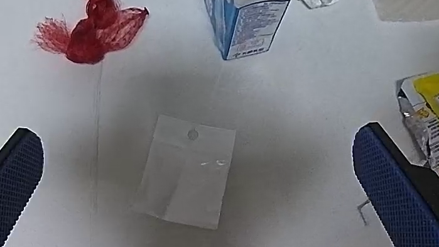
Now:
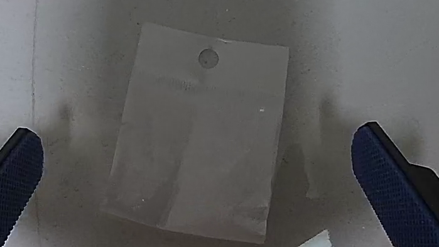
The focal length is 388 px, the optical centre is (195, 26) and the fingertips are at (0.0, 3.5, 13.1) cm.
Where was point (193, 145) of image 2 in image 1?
[182, 177]
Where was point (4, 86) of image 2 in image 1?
[74, 150]
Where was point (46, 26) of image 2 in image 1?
[104, 112]
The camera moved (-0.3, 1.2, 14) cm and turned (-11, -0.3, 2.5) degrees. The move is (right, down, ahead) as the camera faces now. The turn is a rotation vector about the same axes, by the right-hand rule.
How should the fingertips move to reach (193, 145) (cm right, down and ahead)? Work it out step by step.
Same point in image 1: (182, 177)
Lens distortion: too large to triangulate
Estimated depth ≈ 14.3 cm
Right of the camera = (x - centre x) × depth / focal length = (193 - 195) × 14.3 / 388 = -0.1 cm
Down from the camera = (y - centre y) × depth / focal length = (145 - 26) × 14.3 / 388 = 4.4 cm
From the fingertips = (right, down, depth) - fingertips = (-0.1, 4.4, 14.3) - (0.0, 3.5, 13.1) = (-0.1, 0.9, 1.2) cm
Between the fingers? maybe
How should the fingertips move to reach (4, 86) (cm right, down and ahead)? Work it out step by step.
Same point in image 1: (74, 150)
Lens distortion: too large to triangulate
Estimated depth ≈ 14.7 cm
Right of the camera ≈ -8.1 cm
Down from the camera ≈ 2.5 cm
From the fingertips = (right, down, depth) - fingertips = (-8.1, 2.5, 14.7) - (0.0, 3.5, 13.1) = (-8.1, -1.0, 1.6) cm
Between the fingers? no
